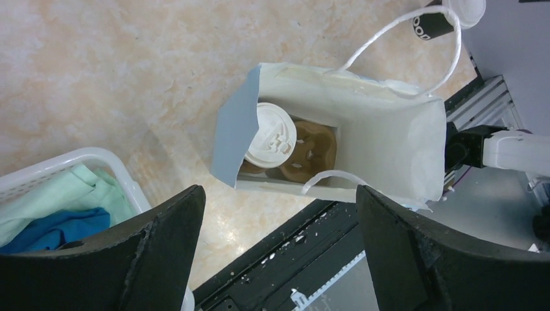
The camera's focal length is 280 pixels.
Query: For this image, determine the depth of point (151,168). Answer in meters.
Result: 0.451 m
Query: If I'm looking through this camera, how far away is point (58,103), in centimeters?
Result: 41.0 cm
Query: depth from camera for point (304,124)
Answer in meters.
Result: 0.489 m
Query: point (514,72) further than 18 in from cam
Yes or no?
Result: yes
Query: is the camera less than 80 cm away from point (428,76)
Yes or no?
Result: yes
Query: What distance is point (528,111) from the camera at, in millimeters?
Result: 710 mm
